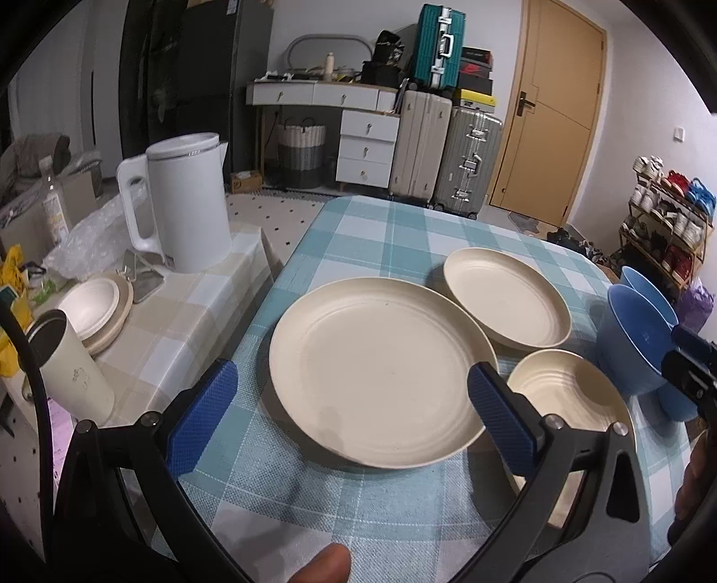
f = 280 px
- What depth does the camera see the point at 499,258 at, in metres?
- Roughly 0.403 metres from the viewpoint.
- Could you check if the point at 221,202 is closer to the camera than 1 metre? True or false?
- True
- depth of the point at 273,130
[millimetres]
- It's about 2095 millimetres away.
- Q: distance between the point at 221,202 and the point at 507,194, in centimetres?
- 285.7 centimetres
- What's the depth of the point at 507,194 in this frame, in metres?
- I'd estimate 2.462 metres.
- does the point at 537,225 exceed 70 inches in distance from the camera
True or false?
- True
